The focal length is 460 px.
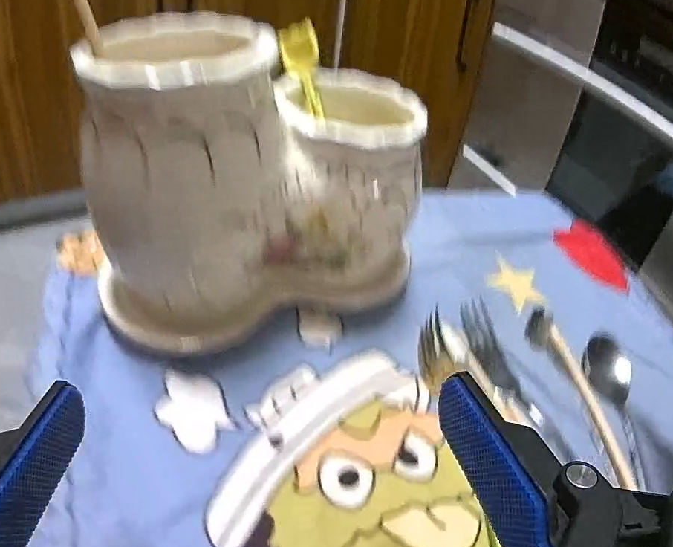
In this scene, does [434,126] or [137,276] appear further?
[434,126]

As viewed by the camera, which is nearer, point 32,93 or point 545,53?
point 545,53

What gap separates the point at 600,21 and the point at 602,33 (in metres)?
0.015

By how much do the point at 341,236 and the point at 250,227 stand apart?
0.050 m

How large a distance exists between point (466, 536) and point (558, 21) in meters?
0.629

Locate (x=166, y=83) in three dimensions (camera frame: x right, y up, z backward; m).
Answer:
(-0.055, 0.063, -0.135)

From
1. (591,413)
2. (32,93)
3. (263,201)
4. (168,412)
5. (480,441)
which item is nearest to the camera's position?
(480,441)

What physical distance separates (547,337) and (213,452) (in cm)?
22.3

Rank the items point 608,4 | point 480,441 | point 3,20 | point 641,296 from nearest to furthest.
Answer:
point 480,441 → point 641,296 → point 608,4 → point 3,20

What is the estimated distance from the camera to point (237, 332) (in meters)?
0.227

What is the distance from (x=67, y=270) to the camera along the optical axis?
25.2cm

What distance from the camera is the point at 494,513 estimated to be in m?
0.084

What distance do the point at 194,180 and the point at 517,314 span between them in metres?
0.236

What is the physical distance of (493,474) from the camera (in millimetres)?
87

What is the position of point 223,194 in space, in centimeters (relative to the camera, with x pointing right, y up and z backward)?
(-4.3, 3.0, -17.0)

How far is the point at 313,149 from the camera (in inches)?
7.84

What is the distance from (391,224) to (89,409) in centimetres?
17.7

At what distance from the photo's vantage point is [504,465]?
0.084 m

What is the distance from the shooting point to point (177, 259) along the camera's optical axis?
18.1 cm

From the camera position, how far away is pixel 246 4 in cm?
88.8

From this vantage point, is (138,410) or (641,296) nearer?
(138,410)

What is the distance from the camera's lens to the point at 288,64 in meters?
0.235

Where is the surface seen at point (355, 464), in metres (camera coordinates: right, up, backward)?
(0.011, -0.092, -0.208)
